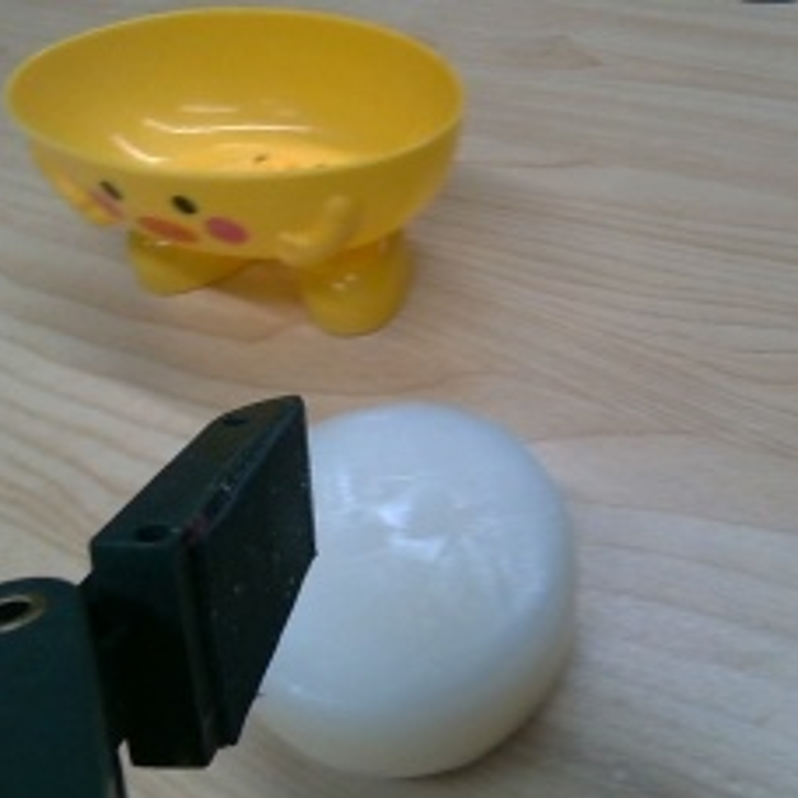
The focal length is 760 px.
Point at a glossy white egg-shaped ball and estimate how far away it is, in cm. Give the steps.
Position in the image: (439, 586)
Edge pixels: (394, 774), (467, 414)
Apparent size = sqrt((467 - 394)^2 + (774 - 414)^2) = 367 px
Physical size ≈ 6.5 cm
Distance from the camera = focal length * physical size / apparent size = 760 * 6.5 / 367 = 13.5 cm
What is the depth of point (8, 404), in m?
0.206
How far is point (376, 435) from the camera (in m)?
0.143
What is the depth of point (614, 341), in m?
0.203
